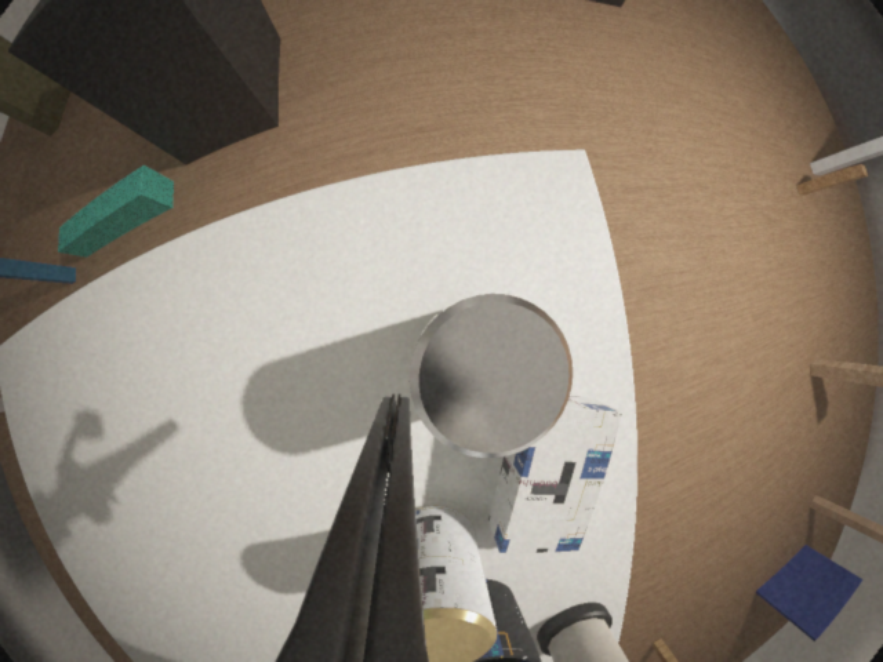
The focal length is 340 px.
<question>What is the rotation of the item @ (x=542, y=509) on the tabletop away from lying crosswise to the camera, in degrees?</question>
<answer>~81°</answer>
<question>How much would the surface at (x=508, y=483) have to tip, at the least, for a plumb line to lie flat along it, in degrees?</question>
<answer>~0°</answer>
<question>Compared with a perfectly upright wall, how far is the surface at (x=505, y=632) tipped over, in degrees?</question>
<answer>~3°</answer>
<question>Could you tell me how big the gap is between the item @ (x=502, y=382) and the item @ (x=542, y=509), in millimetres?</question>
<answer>~11 millimeters</answer>
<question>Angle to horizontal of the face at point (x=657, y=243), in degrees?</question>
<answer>~0°</answer>
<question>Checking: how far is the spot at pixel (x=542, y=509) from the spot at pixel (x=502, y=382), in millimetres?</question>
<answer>~130 millimeters</answer>
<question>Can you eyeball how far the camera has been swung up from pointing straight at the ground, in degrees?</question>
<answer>~3°</answer>
